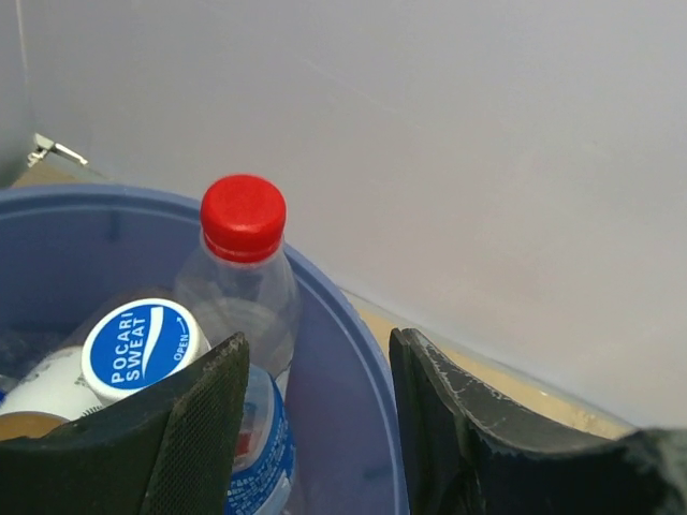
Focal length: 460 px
Operator: what's the real distance point (224, 479) to point (172, 135)
A rough figure will do.
Robot: roughly 17 inches
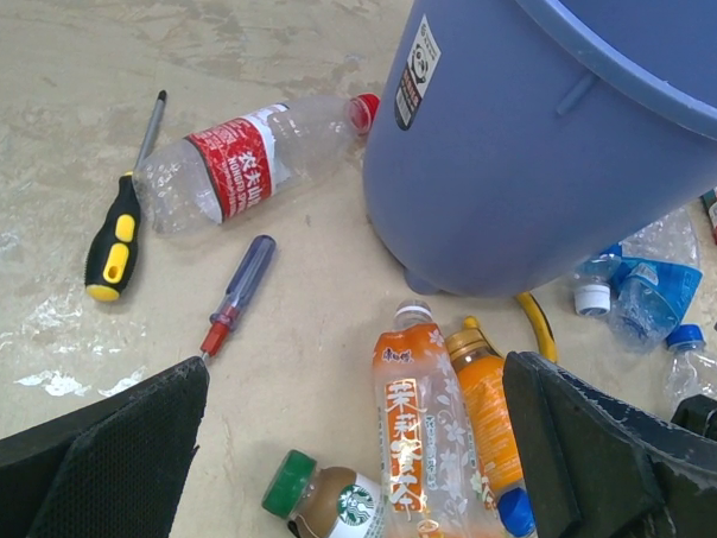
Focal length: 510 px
Operator: what's the real distance point (239, 210) to point (10, 390)
A rough figure will do.
Robot: roughly 8 inches
